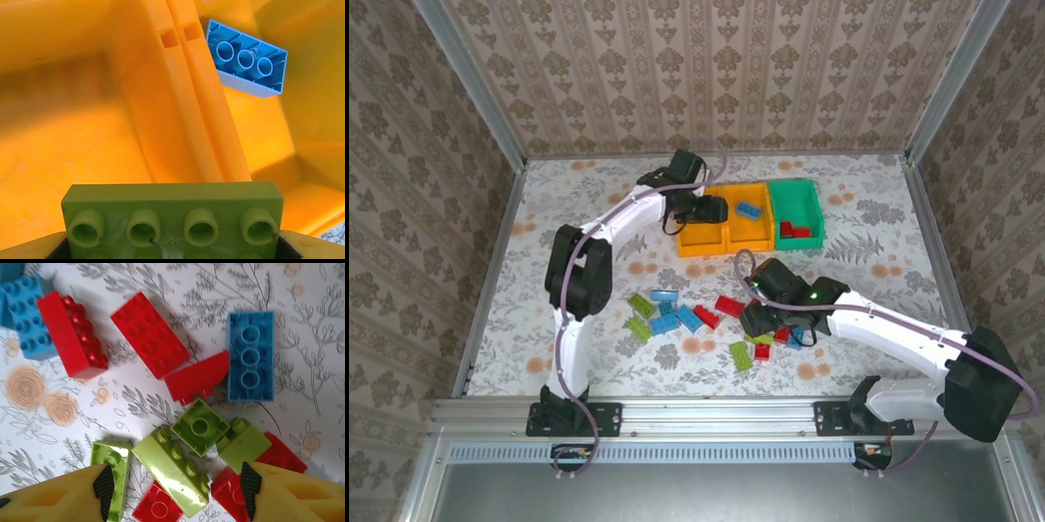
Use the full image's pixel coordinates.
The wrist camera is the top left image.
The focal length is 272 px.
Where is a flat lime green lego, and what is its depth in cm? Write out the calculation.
Pixel: (172, 235)
Opposite edges: (67, 237), (278, 234)
Apparent span = √((278 − 67)² + (237 − 234)²) = 211 px
True span ≈ 6.1 cm
Depth = focal length × true span ÷ apparent span = 272 × 6.1 ÷ 211 = 7.9 cm
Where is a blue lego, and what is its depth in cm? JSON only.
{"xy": [247, 59], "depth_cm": 18.1}
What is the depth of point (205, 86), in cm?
11.8
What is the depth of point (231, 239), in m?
0.082
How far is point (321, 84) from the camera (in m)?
0.180
